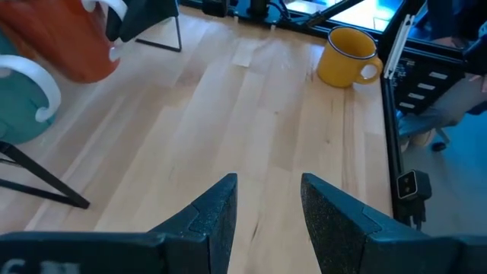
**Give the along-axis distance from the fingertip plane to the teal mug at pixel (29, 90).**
Something like 5.9 inches.

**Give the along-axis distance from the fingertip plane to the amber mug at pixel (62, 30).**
Something like 6.5 inches.

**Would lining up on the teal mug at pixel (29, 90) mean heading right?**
No.

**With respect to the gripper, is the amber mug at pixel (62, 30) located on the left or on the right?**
Going by the photo, left.

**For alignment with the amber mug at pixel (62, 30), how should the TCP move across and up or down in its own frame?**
Move 7.5 inches left and 2.9 inches up.

